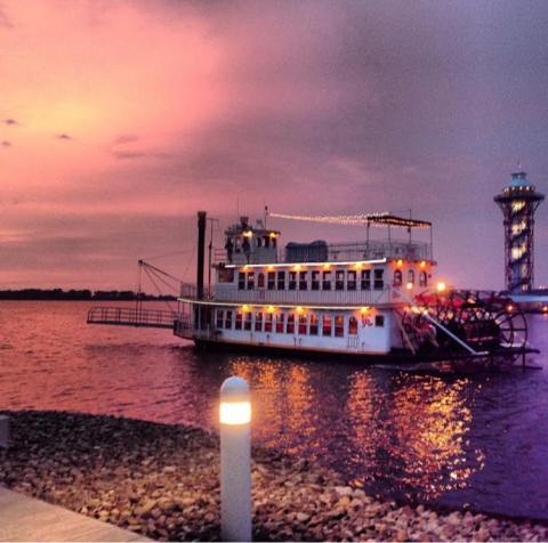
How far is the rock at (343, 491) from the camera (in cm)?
847.3
